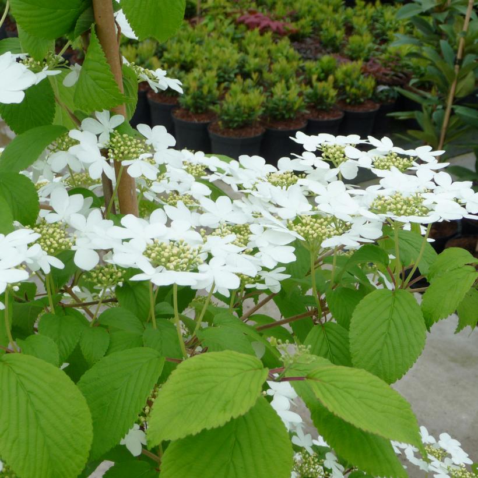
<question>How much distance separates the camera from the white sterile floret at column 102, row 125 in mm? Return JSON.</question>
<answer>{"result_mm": 691}</answer>
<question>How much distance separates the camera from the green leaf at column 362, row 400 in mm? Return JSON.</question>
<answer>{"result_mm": 547}</answer>
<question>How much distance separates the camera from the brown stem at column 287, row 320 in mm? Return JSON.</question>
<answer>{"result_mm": 706}</answer>
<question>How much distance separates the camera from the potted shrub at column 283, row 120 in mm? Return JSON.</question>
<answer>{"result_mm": 2276}</answer>
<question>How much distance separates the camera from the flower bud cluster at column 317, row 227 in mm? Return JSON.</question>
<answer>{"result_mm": 654}</answer>
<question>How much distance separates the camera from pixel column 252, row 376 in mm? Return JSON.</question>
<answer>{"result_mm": 543}</answer>
